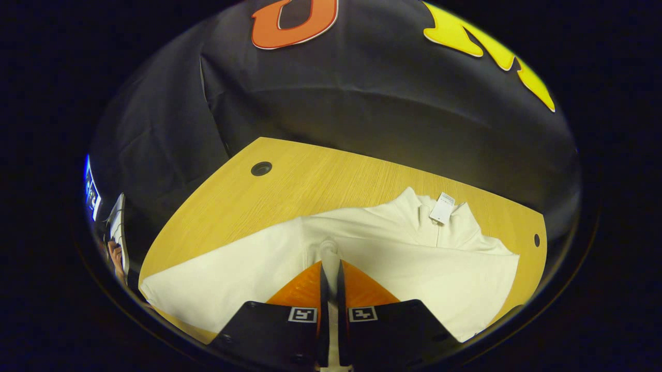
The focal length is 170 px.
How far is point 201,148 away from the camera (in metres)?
0.522

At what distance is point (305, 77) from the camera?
0.975 ft

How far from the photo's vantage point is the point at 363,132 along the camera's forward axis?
36.7 cm

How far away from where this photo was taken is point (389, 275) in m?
0.184

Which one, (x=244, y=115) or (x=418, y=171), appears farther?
(x=244, y=115)

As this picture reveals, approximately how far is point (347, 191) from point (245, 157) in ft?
1.050

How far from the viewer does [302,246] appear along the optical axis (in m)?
0.219

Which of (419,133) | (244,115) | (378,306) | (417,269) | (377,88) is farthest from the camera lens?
(244,115)

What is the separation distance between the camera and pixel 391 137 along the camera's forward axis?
1.132 ft

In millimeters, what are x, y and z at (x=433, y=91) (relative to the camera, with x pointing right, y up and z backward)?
(191, 212, -217)

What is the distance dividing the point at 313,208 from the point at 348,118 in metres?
0.245

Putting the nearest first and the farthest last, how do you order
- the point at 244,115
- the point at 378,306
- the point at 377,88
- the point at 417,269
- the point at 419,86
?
the point at 378,306, the point at 417,269, the point at 419,86, the point at 377,88, the point at 244,115

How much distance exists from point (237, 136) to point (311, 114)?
15.75 inches

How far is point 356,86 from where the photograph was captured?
0.278 m

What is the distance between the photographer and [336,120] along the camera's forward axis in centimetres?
36.8

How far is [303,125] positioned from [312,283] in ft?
1.396

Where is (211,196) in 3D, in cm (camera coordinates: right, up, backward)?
(-28.9, -1.6, -32.1)

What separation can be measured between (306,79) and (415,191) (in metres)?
0.375

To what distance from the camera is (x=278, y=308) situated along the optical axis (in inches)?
2.60

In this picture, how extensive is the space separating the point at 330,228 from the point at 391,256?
0.101 metres

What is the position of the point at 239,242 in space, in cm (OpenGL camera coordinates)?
(-15.5, -9.9, -23.3)

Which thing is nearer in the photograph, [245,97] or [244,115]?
[245,97]

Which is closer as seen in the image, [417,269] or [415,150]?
[417,269]
